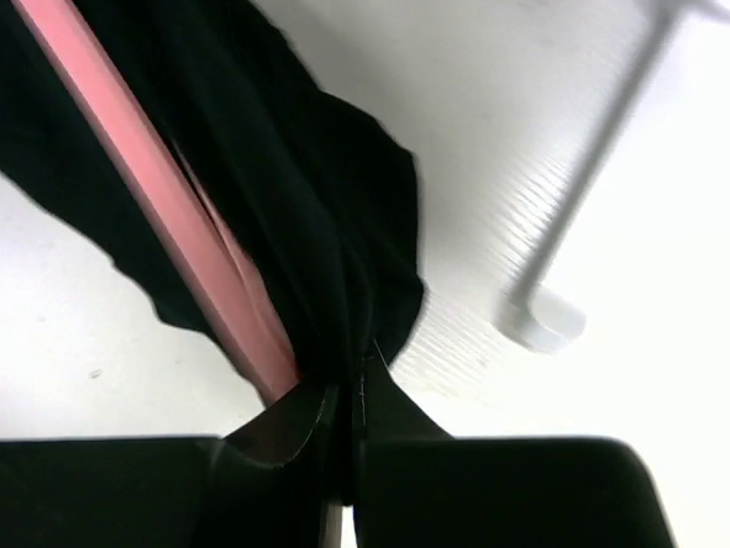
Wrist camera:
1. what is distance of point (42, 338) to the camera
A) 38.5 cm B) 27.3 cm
B
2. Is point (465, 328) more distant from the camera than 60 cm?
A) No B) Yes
A
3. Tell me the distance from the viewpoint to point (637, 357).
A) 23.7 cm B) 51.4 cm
A
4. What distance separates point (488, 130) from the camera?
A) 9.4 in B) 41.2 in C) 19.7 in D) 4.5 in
A
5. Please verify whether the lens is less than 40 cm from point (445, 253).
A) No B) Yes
B
